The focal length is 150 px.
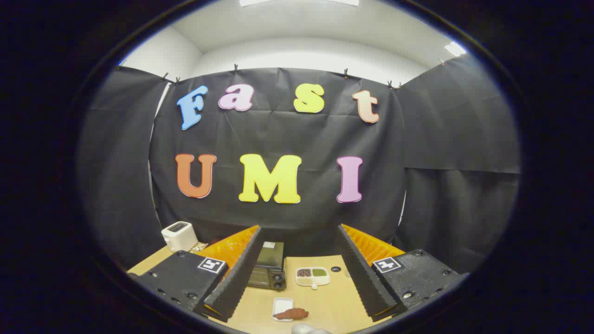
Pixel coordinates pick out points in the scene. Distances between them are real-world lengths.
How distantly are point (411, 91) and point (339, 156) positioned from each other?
799mm

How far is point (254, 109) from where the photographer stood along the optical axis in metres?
0.824

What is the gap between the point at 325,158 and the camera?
33.73 inches

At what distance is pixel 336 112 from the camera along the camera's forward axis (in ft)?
2.814

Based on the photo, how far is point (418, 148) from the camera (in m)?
0.704

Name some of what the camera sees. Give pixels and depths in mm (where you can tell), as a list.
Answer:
- white pop-up toaster (179,235)
- small white tray (281,307)
- wooden table (334,301)
- small dark toaster oven (268,266): 409 mm
- white divided dish (313,277): 532 mm

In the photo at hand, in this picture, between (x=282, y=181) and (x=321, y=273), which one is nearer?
(x=321, y=273)

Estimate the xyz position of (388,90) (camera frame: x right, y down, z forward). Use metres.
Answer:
(0.674, -0.695, 0.841)

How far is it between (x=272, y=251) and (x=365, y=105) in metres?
1.089

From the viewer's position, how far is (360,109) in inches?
33.28

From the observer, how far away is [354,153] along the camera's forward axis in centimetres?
85.0

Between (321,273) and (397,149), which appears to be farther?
(397,149)

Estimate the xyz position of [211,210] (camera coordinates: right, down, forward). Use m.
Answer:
(-0.552, 0.290, 0.764)

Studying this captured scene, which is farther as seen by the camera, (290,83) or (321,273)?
(290,83)

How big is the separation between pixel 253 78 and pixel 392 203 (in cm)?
135.4

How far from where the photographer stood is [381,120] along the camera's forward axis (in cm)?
84.6

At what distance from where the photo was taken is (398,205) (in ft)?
2.688

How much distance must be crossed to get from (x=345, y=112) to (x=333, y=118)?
9.1 centimetres
